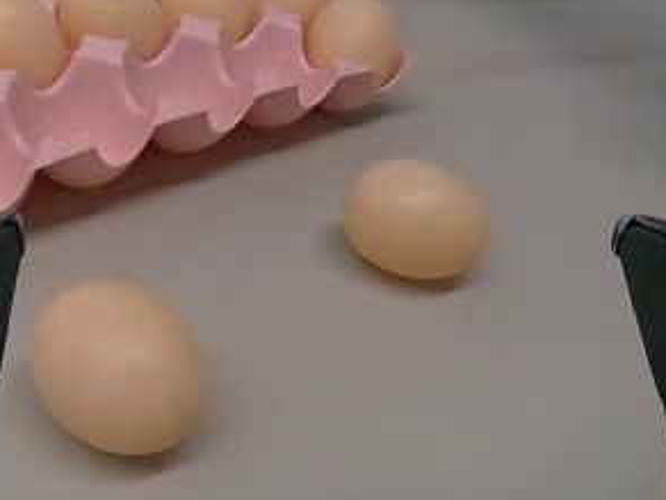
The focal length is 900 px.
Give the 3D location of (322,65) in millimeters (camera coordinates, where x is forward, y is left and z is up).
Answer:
(369, 5, 77)

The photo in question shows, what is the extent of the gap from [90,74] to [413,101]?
0.165 meters

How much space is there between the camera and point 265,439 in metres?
0.242

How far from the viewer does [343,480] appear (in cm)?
23.8

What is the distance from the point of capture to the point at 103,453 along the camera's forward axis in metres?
0.225

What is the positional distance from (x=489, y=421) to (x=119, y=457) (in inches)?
4.23

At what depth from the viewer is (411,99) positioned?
1.374 feet

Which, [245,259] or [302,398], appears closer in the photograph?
[302,398]

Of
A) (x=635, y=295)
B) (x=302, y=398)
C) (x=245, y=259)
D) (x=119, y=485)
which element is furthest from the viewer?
(x=245, y=259)

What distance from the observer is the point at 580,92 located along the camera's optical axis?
466mm

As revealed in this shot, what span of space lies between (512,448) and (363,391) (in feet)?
0.145

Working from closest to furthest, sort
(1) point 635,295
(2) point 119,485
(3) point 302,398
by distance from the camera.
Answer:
(1) point 635,295
(2) point 119,485
(3) point 302,398

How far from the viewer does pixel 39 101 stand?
0.298 m

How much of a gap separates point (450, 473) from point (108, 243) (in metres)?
0.128

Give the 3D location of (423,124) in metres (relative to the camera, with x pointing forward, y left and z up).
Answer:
(0.403, -0.039, 0.056)

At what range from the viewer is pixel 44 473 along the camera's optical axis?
8.49 inches

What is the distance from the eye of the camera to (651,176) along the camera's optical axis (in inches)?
16.22

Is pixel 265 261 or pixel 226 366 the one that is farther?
pixel 265 261

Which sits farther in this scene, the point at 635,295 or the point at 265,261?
the point at 265,261

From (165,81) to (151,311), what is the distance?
0.441ft

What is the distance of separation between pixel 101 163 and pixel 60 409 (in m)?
0.096

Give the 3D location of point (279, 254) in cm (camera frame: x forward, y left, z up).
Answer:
(30.6, 1.9, -0.1)

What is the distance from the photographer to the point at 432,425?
26.2 centimetres
